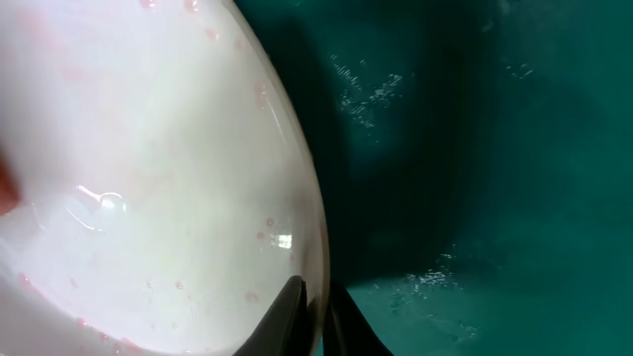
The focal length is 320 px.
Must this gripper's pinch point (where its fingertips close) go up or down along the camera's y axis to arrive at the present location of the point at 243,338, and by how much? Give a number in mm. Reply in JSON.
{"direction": "down", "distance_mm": 23}

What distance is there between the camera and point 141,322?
0.422 ft

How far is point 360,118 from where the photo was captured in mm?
83

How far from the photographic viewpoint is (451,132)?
0.078 metres

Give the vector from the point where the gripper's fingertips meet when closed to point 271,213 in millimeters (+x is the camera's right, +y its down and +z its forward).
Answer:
(-13, -24, 3)

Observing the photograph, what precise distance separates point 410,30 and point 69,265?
155 mm

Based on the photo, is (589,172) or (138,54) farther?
(138,54)

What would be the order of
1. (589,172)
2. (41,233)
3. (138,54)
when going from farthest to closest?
(41,233), (138,54), (589,172)

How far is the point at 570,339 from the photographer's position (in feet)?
0.287

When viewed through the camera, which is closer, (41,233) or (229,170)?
(229,170)

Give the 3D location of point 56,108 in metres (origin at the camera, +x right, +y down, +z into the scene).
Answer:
(-0.089, -0.024, 0.110)

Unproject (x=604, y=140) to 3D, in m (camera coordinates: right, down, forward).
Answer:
(0.064, -0.008, 0.070)

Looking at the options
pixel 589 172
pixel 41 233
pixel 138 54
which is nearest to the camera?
pixel 589 172

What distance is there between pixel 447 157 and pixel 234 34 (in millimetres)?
65

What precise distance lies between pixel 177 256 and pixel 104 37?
0.243 ft

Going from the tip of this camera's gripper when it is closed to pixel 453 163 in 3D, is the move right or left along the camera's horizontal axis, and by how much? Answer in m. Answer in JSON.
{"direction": "right", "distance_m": 0.035}

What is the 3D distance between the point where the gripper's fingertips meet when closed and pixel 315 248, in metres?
0.013

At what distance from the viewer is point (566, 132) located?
7.1 cm

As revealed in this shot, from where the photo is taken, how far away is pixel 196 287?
114 millimetres

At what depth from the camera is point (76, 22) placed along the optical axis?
97 millimetres

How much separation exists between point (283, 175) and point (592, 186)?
7.6 cm

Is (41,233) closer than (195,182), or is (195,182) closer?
(195,182)

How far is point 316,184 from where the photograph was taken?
92 mm

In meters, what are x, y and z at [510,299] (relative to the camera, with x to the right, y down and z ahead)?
(0.055, 0.034, 0.089)

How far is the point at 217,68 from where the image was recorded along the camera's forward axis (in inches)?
3.51

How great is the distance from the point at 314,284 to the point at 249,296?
0.028m

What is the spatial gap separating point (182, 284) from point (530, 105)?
12.0cm
